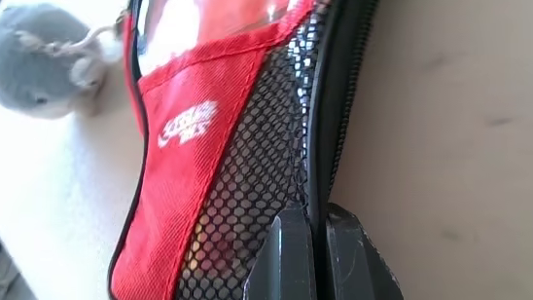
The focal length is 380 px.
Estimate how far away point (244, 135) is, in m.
0.14
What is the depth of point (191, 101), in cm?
15.7
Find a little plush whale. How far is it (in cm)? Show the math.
Pixel: (36, 59)
Opposite edges: (39, 117), (57, 6)
Span in the image = sqrt((57 - 39)**2 + (117 - 6)**2) = 112 px
True span ~ 6.9 cm
Depth = focal length * true span / span in the image = 380 * 6.9 / 112 = 23.4 cm
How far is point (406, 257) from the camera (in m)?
0.12
